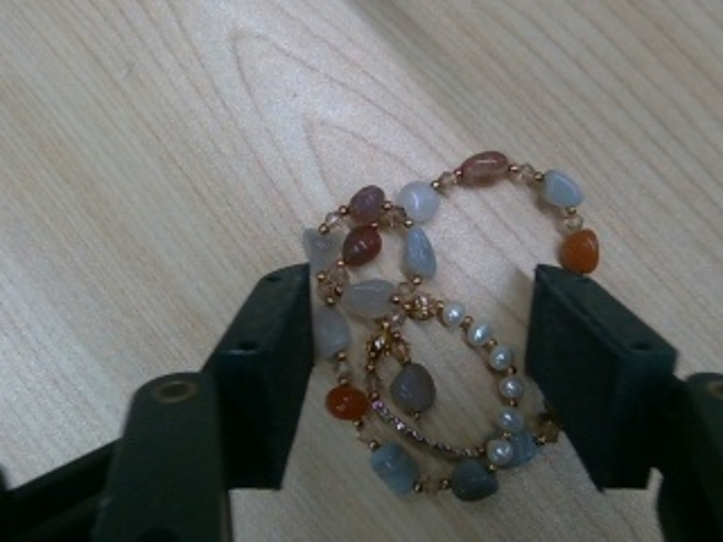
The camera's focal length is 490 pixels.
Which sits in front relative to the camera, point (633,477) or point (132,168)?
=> point (633,477)
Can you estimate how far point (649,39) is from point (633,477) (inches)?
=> 3.9
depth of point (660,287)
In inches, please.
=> 4.2
